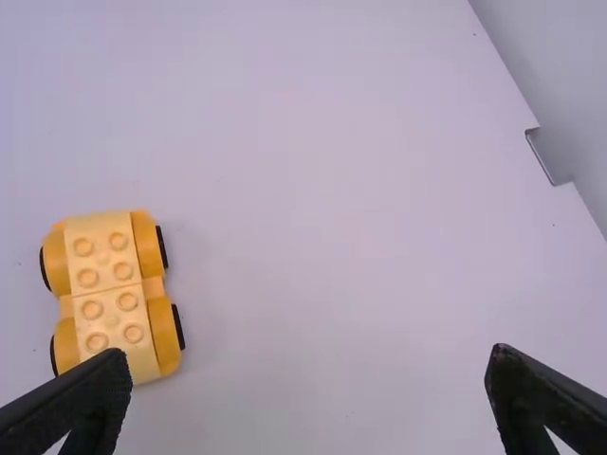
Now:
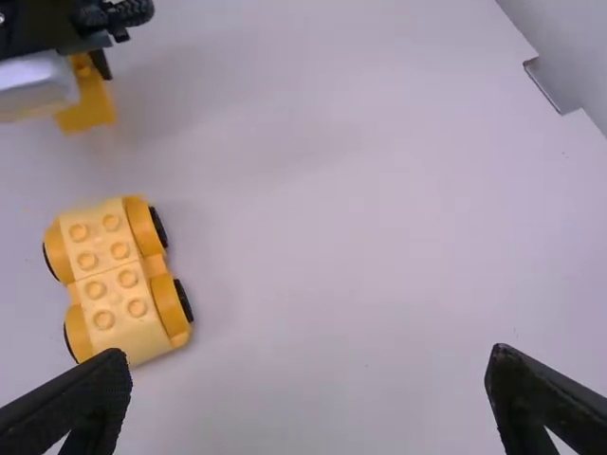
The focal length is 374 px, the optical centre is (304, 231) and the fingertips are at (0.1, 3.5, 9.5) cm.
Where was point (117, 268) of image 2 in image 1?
[117, 289]
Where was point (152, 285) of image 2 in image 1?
[149, 309]
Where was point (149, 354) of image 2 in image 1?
[139, 380]
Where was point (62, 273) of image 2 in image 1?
[56, 283]
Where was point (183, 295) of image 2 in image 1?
[178, 321]
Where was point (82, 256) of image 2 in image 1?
[84, 272]
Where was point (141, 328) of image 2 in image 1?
[135, 353]
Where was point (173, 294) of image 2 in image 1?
[169, 319]
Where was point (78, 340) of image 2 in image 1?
[65, 357]
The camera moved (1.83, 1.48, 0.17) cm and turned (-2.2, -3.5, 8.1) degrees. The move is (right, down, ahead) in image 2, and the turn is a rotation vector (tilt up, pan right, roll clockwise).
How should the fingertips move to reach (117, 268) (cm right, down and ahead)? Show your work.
Same point in image 1: (117, 289)
Lens distortion: small
Corrected for the turn = (117, 289) rotated by (2.2, 3.5, -8.1) degrees = (154, 296)
Disparity in x = 154 - 117 = 37 px
Pixels from centre = 154 - 304 = -150 px
Depth = (focal length * move right - pixels from centre * move ahead) / disparity = (374 * 1.83 - (-150) * 0.17) / 37 = (684.42 - (-25.5)) / 37 = 709.92 / 37 = 19.2 cm
Right of the camera = (x - centre x) * depth / focal length = (117 - 304) * 19.2 / 374 = -9.6 cm
Down from the camera = (y - centre y) * depth / focal length = (268 - 231) * 19.2 / 374 = 1.9 cm
From the fingertips = (right, down, depth) - fingertips = (-9.6, 1.9, 19.2) - (0.1, 3.5, 9.5) = (-9.7, -1.6, 9.7) cm
Between the fingers? no
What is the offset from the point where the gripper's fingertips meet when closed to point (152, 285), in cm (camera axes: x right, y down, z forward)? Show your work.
Same point in image 1: (149, 309)
Lens distortion: small
Corrected for the turn = (149, 309) rotated by (2.2, 3.5, -8.1) degrees = (187, 311)
Disparity in x = 187 - 152 = 35 px
Pixels from centre = 187 - 304 = -117 px
Depth = (focal length * move right - pixels from centre * move ahead) / disparity = (374 * 1.83 - (-117) * 0.17) / 35 = (684.42 - (-19.89)) / 35 = 704.31 / 35 = 20.1 cm
Right of the camera = (x - centre x) * depth / focal length = (152 - 304) * 20.1 / 374 = -8.2 cm
Down from the camera = (y - centre y) * depth / focal length = (285 - 231) * 20.1 / 374 = 2.9 cm
From the fingertips = (right, down, depth) - fingertips = (-8.2, 2.9, 20.1) - (0.1, 3.5, 9.5) = (-8.3, -0.6, 10.6) cm
Between the fingers? no
